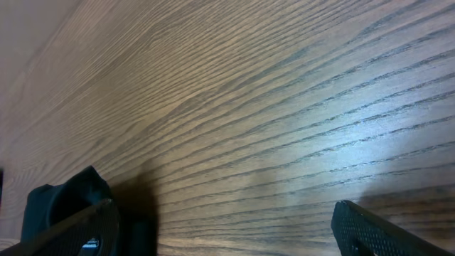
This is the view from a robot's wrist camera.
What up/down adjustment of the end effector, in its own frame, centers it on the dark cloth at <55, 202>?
Down 62 millimeters
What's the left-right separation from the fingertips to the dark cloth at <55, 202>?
Left 138 millimeters
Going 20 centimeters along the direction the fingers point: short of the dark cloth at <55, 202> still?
Nope
